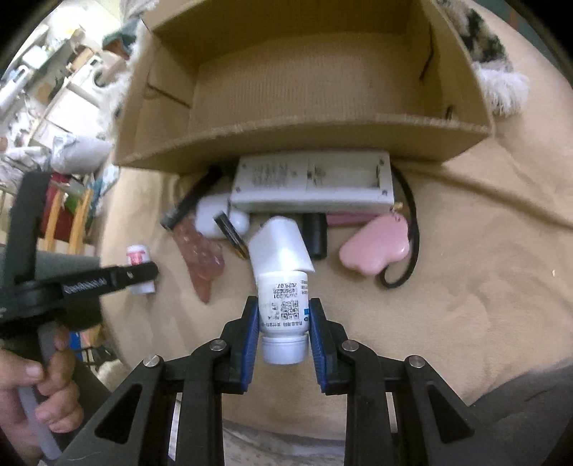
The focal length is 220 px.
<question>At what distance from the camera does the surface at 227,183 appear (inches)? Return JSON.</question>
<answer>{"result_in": 8.0}</answer>
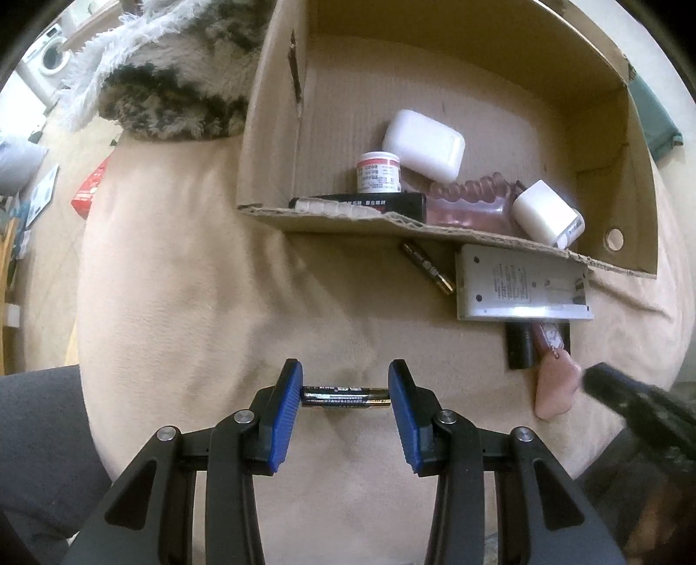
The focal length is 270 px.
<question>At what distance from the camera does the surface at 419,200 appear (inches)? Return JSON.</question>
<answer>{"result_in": 4.9}</answer>
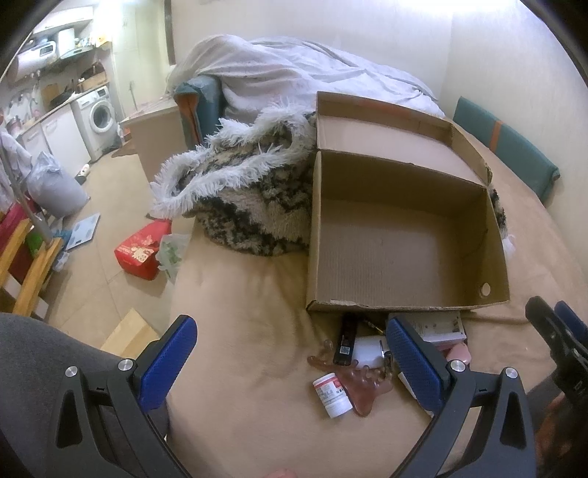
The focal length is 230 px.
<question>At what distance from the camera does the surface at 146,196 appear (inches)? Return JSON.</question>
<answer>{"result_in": 45.2}</answer>
